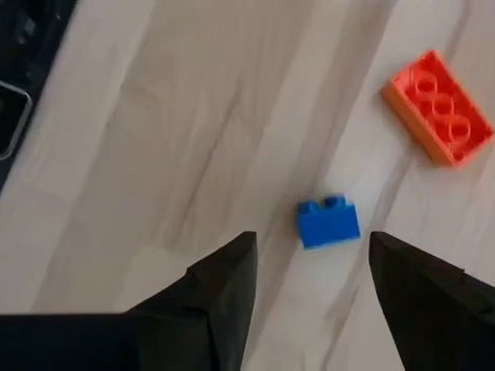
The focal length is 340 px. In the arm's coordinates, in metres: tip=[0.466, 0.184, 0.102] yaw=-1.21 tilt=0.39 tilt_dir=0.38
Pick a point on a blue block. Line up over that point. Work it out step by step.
Blue block: pixel (328, 225)
Where the gripper would land: (307, 225)
Gap right in the picture ≈ 0.012 m
Gap up in the picture ≈ 0.001 m
Picture right, in the arm's axes = (cos(yaw), sin(yaw)) = (cos(-1.21), sin(-1.21)) = (0.353, -0.936)
Picture up, in the arm's axes = (-sin(yaw), cos(yaw)) = (0.936, 0.353)
Move = gap right × picture right + gap up × picture up = 0.012 × (0.353, -0.936) + 0.001 × (0.936, 0.353) = (0.005, -0.011) m
Target = tip + move = (0.466, 0.184) + (0.005, -0.011) = (0.471, 0.173) m
Length of the move = √(0.005² + (-0.011)²) = 0.012 m
Already lined up (within 0.02 m)? 0.012 < 0.02, so yes
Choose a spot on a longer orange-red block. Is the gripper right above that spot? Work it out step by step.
Longer orange-red block: pixel (444, 122)
Where the gripper would land: (307, 225)
Gap right in the picture ≈ 0.081 m
Gap up in the picture ≈ 0.060 m
Picture right, in the arm's axes = (cos(yaw), sin(yaw)) = (cos(-1.21), sin(-1.21)) = (0.353, -0.936)
Picture up, in the arm's axes = (-sin(yaw), cos(yaw)) = (0.936, 0.353)
Move = gap right × picture right + gap up × picture up = 0.081 × (0.353, -0.936) + 0.060 × (0.936, 0.353) = (0.085, -0.055) m
Target = tip + move = (0.466, 0.184) + (0.085, -0.055) = (0.551, 0.129) m
Length of the move = √(0.085² + (-0.055)²) = 0.101 m
Lined up (within 0.02 m)? 0.101 ≥ 0.02, so no
